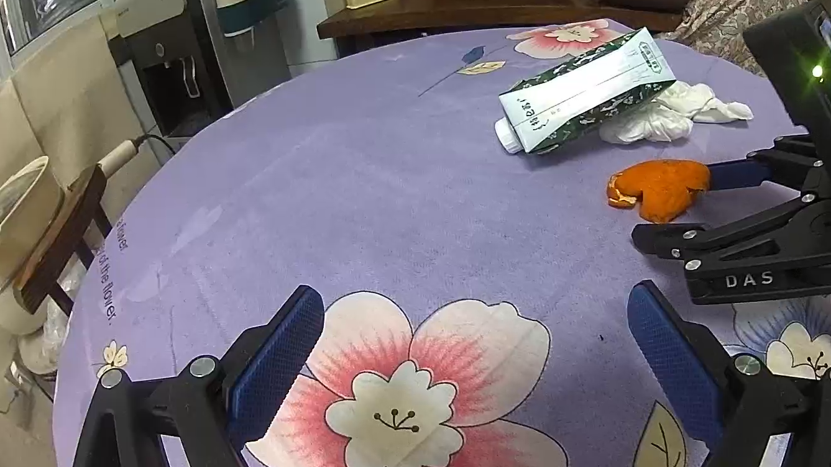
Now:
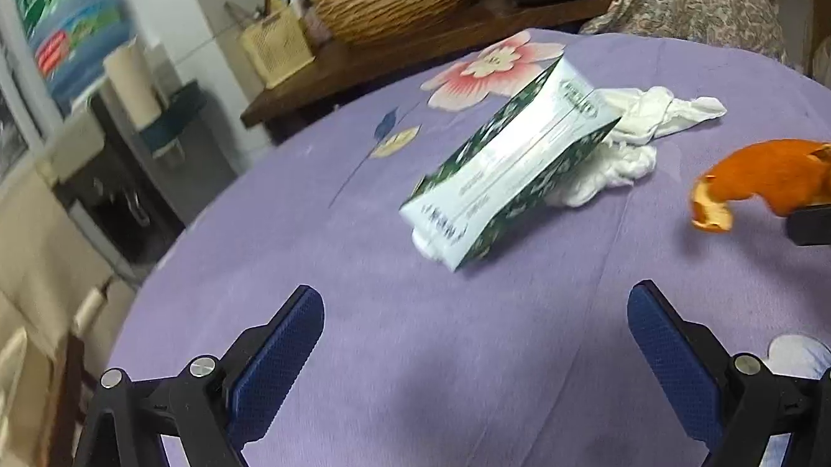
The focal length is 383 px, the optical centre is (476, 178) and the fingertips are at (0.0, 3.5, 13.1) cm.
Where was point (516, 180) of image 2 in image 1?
[592, 98]
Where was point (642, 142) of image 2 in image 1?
[683, 116]
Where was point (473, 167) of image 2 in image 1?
[563, 81]
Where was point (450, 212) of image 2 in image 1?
[537, 108]
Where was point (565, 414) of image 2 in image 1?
[593, 276]
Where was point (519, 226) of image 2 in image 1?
[578, 144]
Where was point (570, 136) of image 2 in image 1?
[638, 80]
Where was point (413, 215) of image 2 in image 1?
[508, 102]
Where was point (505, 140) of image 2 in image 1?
[590, 69]
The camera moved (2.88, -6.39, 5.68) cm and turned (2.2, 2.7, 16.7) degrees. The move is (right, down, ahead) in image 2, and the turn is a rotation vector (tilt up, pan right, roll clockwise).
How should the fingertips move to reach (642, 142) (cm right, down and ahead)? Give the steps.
In image 1: (683, 116)
Lens distortion: too large to triangulate
Depth ≈ 26.0 cm
Right of the camera ≈ 12.1 cm
Down from the camera ≈ -2.6 cm
From the fingertips = (right, down, depth) − fingertips = (12.1, -2.6, 26.0) − (0.0, 3.5, 13.1) = (12.1, -6.1, 12.9) cm
Between the fingers? no
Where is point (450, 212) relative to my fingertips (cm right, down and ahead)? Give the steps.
In image 1: (537, 108)
Lens distortion: small
With the camera's turn undone = (537, 108) rotated by (-2.2, -2.7, -16.7) degrees = (498, 111)
Disparity in y = 111 − 212 = -101 px
Pixels from centre = 111 − 178 = -67 px
Depth = (focal length × move down − pixels from centre × move ahead) / disparity = (383 × (-6.39) − (-67) × 5.68) / (-101) = (-2447.37 − (-380.56)) / (-101) = -2066.81 / (-101) = 20.5 cm
Right of the camera = (x − centre x) × depth / focal length = (450 − 476) × 20.5 / 383 = -1.4 cm
Down from the camera = (y − centre y) × depth / focal length = (212 − 178) × 20.5 / 383 = 1.8 cm
From the fingertips = (right, down, depth) − fingertips = (-1.4, 1.8, 20.5) − (0.0, 3.5, 13.1) = (-1.4, -1.7, 7.4) cm
Between the fingers? no
